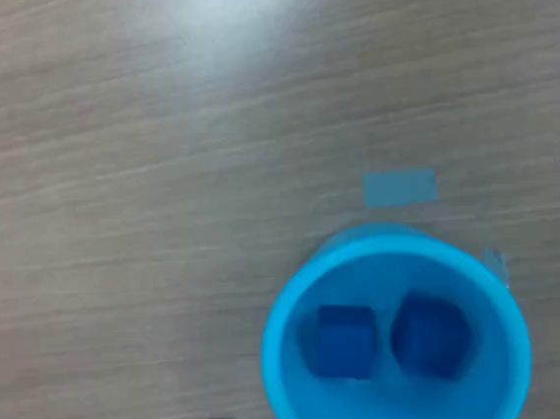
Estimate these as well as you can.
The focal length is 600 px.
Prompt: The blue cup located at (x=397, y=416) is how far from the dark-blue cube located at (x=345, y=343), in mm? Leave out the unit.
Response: 39

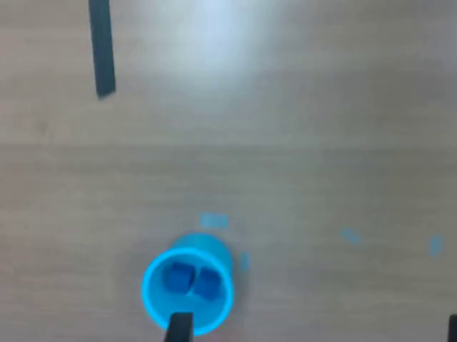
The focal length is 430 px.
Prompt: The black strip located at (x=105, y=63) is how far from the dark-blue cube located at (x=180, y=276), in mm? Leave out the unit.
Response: 257

